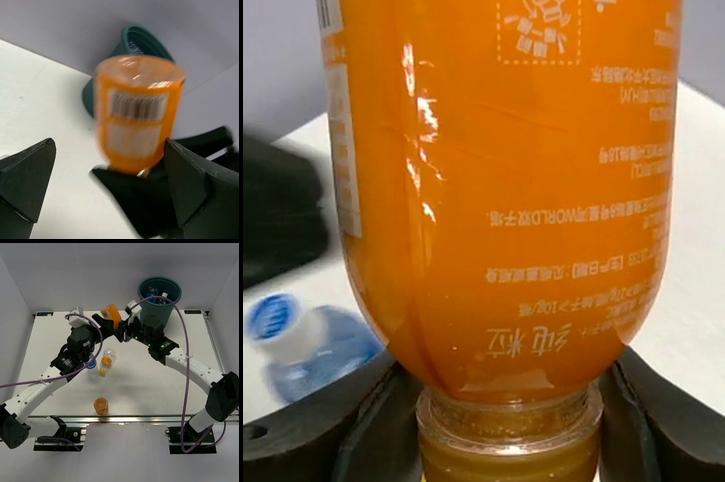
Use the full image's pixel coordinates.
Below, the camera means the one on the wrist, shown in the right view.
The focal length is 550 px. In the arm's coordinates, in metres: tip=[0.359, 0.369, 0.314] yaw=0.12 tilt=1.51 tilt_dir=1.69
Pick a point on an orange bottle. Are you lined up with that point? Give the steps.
Orange bottle: at (510, 185)
Spot straight below the gripper: (515, 337)
Gap right in the image ≈ 0.008 m
Gap up in the image ≈ -0.015 m (measured in the arm's xy plane; from this camera angle, the point appears above the landing spot)
Image right, in the arm's axes = (cos(yaw), sin(yaw)) = (cos(0.12), sin(0.12)) = (0.993, 0.120)
Image up, in the arm's axes = (-sin(yaw), cos(yaw)) = (-0.120, 0.993)
Move = gap right × image right + gap up × image up = 0.008 × (0.993, 0.120) + (-0.015) × (-0.120, 0.993) = (0.010, -0.014) m
New position = tip + move = (0.359, 0.369) + (0.010, -0.014) = (0.369, 0.355) m
Length of the move = √(0.010² + (-0.014)²) = 0.017 m
Lined up (within 0.02 m)? 0.017 < 0.02, so yes
